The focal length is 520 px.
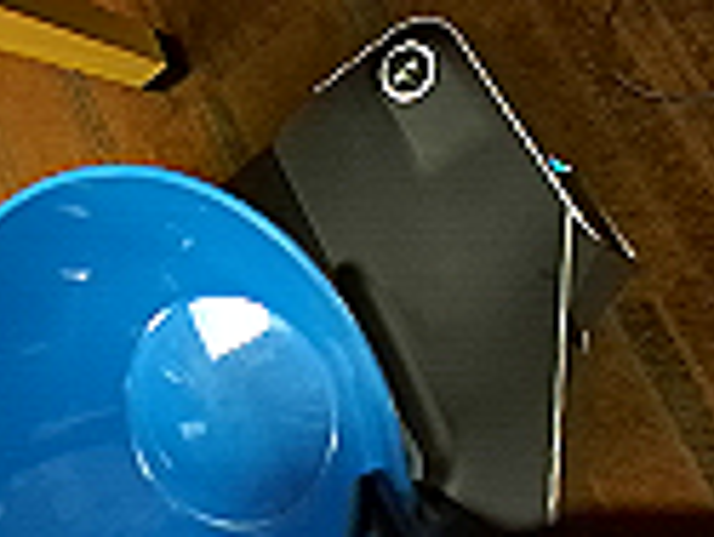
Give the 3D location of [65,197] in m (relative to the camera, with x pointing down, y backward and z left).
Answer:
(-0.020, -0.139, 0.082)

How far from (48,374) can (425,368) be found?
0.379 m

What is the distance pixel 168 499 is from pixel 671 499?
2.566ft

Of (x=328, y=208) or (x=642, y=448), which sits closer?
(x=328, y=208)

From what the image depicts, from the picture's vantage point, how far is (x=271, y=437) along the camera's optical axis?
0.578 ft

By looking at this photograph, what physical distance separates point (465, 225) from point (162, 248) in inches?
14.41

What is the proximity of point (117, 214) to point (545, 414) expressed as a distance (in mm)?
415

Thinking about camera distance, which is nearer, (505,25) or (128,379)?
(128,379)

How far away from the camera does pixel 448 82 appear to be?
0.494 metres

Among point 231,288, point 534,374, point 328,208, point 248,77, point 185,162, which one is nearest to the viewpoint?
point 231,288

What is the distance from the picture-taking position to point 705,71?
2.165 feet

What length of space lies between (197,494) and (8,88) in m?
1.306

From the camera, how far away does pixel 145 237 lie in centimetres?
15.9

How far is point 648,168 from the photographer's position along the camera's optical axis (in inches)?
27.50

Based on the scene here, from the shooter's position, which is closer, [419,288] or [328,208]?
[419,288]

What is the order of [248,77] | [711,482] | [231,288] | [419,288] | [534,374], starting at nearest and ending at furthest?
[231,288] < [534,374] < [419,288] < [711,482] < [248,77]

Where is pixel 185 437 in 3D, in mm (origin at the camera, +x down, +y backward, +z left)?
(62, -186, 63)

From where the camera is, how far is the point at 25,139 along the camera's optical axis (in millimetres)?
1126

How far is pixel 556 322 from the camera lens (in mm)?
455

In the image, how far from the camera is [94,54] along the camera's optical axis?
0.759 m

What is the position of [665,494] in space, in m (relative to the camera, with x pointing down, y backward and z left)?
(0.309, -0.742, -0.419)

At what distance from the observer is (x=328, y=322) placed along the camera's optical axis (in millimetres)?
145

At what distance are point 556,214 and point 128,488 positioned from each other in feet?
1.288
